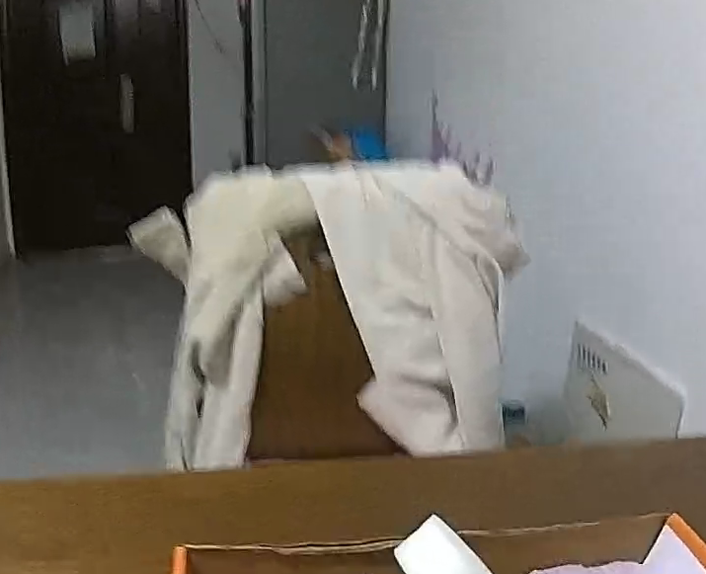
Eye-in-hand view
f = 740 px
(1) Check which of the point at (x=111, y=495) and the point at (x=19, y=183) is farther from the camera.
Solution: The point at (x=19, y=183).
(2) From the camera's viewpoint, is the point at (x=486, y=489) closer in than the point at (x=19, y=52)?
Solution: Yep.
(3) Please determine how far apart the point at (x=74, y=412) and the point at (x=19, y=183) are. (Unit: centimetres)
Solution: 253 cm.
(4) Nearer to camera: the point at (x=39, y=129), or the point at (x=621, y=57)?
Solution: The point at (x=621, y=57).
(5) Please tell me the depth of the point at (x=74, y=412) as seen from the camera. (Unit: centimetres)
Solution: 238 cm.
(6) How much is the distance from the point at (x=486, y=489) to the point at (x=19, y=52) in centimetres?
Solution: 446 cm.
